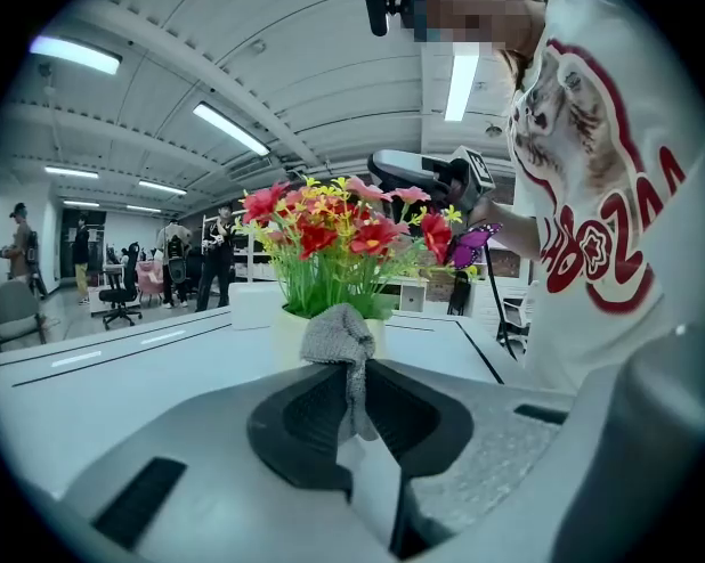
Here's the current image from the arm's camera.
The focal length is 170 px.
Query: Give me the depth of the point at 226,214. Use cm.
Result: 197.2 cm.
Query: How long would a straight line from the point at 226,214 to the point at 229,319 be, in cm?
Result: 244.2 cm.
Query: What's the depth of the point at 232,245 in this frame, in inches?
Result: 85.9 in.
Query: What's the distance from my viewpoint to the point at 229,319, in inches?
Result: 12.3 in.
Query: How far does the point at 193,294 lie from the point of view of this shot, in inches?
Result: 129.5 in.
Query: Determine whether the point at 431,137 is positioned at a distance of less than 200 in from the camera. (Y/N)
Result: Y.
